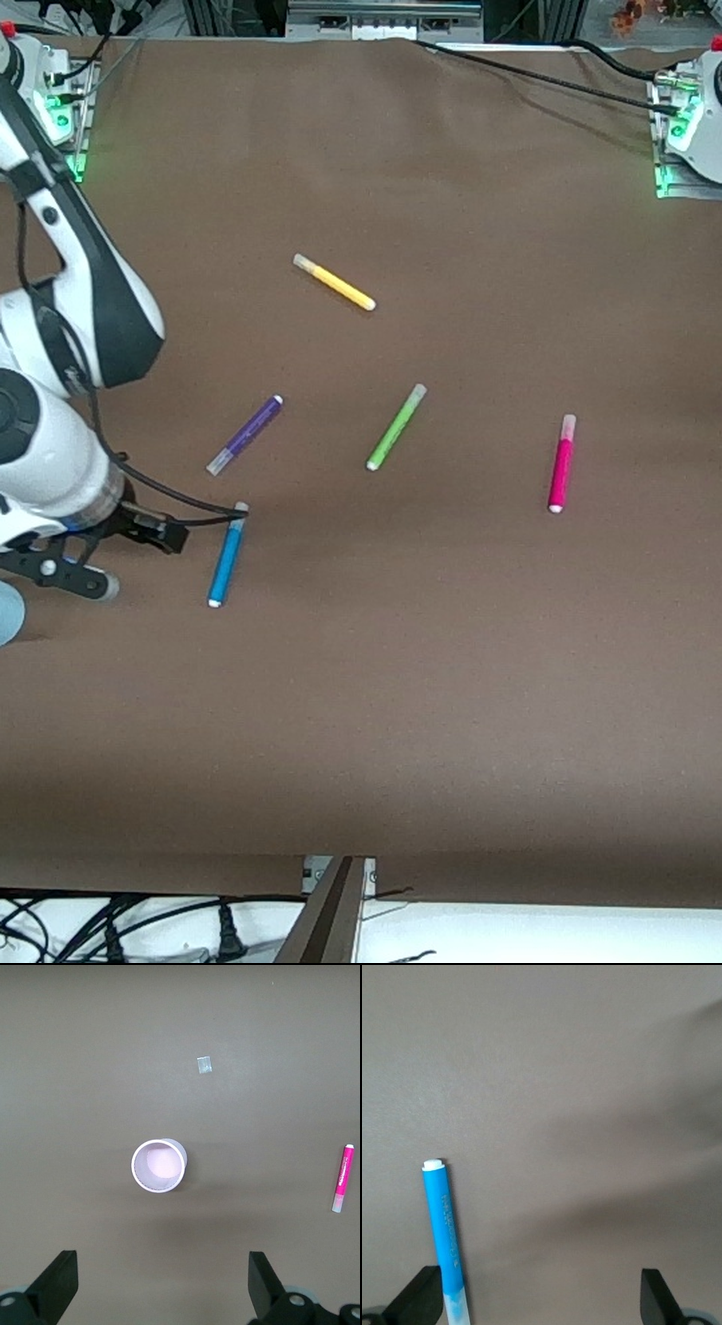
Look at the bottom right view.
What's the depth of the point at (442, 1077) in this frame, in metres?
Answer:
About 0.245 metres.
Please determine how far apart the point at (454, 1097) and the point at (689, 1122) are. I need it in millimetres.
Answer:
About 164 millimetres.
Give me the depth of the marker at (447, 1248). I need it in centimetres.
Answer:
About 25.0 centimetres.
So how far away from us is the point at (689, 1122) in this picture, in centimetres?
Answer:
About 23.1 centimetres.
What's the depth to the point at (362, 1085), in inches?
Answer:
About 9.9 inches.
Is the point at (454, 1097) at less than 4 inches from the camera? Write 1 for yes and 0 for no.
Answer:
0
